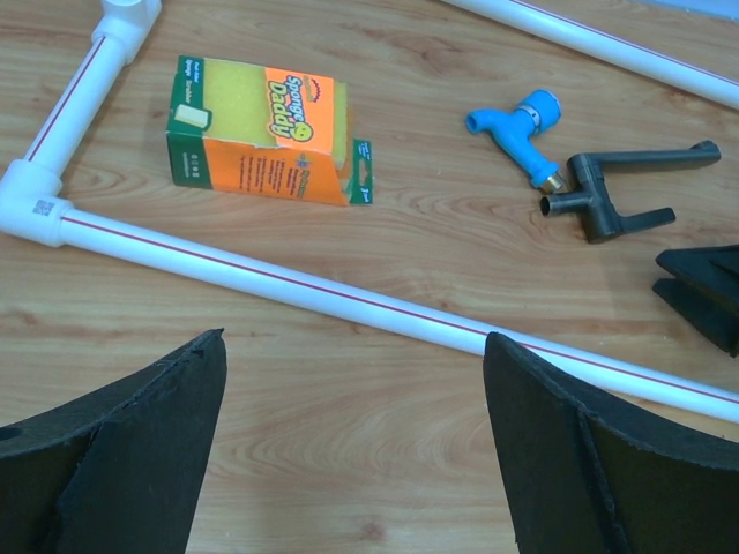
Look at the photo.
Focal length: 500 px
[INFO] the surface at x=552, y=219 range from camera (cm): 47.3
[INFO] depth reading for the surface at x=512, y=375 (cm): 12.2
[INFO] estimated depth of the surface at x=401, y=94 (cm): 48.5
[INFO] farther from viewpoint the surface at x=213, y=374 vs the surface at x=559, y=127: surface at x=559, y=127
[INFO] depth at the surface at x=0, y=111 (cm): 37.7
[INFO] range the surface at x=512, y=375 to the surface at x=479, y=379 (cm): 28.2
